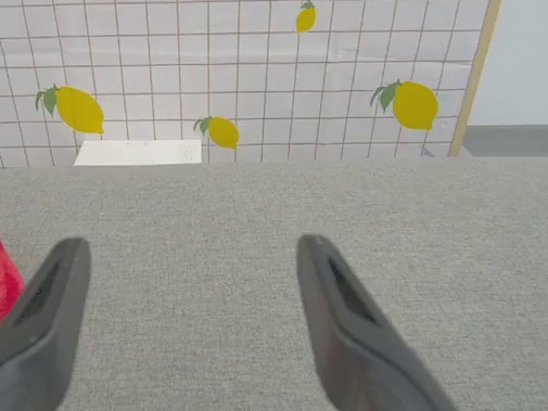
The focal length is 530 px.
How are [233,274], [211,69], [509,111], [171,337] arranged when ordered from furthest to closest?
[509,111] > [211,69] > [233,274] > [171,337]

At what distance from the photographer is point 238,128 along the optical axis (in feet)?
3.18

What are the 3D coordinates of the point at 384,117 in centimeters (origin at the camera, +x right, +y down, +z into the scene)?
(18.9, -15.7, 99.4)

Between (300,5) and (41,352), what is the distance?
865 mm

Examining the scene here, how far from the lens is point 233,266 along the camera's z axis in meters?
0.34

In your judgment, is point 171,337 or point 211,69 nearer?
point 171,337

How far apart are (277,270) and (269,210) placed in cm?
6.9

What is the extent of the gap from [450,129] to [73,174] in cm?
76.6

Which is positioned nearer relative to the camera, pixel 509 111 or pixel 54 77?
pixel 54 77

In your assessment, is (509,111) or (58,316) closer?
(58,316)

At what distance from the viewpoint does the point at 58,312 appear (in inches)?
3.35

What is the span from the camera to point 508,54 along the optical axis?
3.752ft

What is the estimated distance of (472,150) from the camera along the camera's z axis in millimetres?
1257

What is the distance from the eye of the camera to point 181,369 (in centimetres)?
26.4

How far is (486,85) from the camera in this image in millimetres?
1171

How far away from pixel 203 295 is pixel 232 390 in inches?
2.70

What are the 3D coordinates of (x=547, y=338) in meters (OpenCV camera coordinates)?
(0.140, 0.070, 0.303)

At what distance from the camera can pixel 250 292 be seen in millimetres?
315

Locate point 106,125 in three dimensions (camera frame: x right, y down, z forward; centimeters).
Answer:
(-30.4, -14.9, 93.3)

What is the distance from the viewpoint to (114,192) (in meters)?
0.41

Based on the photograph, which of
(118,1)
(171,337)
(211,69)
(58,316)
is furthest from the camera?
(211,69)

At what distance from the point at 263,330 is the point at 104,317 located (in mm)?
89

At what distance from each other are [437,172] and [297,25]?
0.51 metres
